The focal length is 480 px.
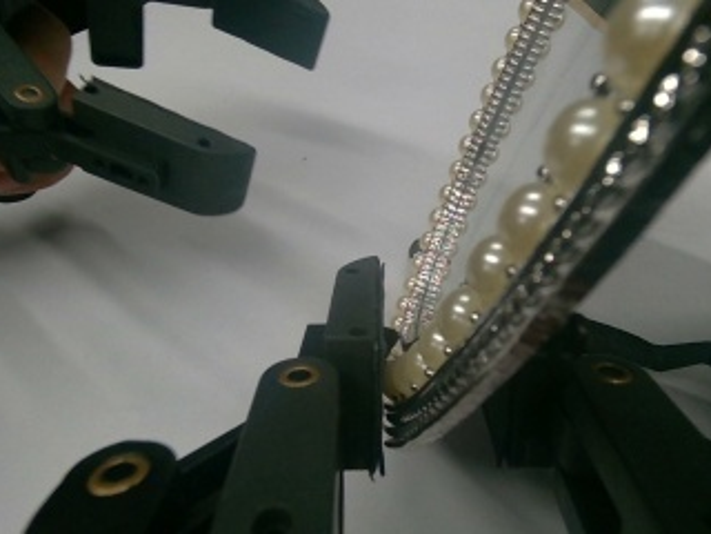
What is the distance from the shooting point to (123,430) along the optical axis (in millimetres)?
149

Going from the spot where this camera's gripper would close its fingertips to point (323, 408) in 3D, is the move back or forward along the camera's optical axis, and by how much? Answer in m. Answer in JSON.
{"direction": "back", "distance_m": 0.049}

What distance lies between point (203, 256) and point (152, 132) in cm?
8.8

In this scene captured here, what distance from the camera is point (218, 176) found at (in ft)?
0.396

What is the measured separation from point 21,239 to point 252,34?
0.143m

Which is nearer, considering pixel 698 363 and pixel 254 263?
pixel 698 363

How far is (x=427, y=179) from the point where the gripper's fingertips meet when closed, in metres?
0.104

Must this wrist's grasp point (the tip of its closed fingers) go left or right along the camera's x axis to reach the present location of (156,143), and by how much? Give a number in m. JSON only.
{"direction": "left", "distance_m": 0.062}

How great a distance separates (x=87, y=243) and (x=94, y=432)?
96 millimetres

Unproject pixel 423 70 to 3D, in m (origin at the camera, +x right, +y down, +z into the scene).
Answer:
(0.039, -0.112, 0.271)

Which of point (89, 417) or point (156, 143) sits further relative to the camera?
point (89, 417)

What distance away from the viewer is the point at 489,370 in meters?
0.064

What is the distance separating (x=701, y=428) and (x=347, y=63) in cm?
25.9

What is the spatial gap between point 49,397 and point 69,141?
0.092 meters

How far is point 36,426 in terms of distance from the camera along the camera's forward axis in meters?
0.156

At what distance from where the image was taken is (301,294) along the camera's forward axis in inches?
6.82

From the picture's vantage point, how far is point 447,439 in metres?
0.128

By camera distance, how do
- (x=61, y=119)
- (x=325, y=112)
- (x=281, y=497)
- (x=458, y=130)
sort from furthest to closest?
(x=325, y=112)
(x=458, y=130)
(x=61, y=119)
(x=281, y=497)

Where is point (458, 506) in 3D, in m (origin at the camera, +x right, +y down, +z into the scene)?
(0.025, 0.059, 0.117)

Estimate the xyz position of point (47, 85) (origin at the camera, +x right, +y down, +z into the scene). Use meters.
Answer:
(-0.070, -0.041, 0.114)

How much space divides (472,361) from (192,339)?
0.126 meters

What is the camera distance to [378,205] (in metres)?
0.199

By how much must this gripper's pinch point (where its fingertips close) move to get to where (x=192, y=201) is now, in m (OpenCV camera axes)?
(-0.058, -0.023, 0.015)

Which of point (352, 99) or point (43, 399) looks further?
point (352, 99)

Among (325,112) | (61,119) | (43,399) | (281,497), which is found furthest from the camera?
(325,112)

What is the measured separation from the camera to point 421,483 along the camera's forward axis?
0.400 ft

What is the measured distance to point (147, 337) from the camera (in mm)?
173
